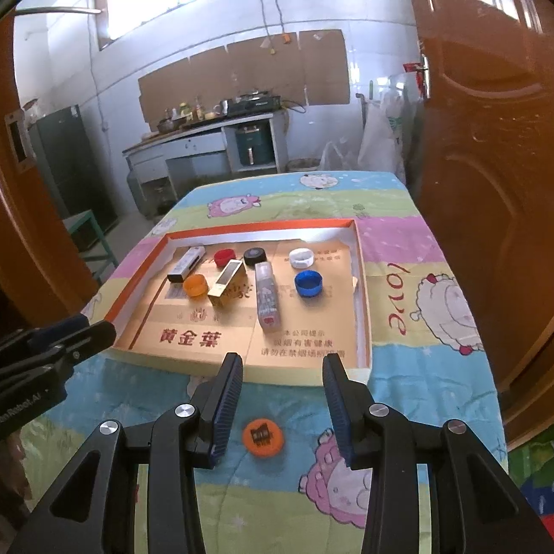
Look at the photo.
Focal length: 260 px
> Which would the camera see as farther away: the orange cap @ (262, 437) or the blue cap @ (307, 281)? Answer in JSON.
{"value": "blue cap"}
